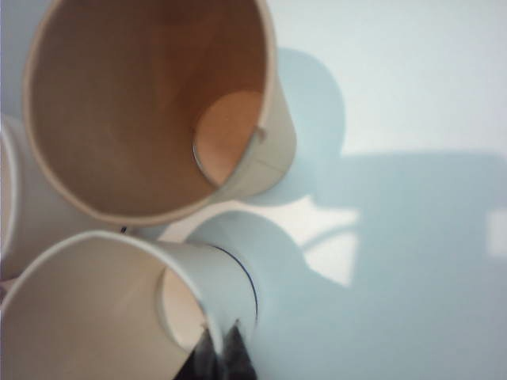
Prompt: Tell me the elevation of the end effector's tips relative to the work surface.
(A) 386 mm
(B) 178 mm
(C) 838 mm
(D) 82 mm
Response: (D)

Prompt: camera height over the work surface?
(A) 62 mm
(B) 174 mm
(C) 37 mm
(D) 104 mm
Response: (B)

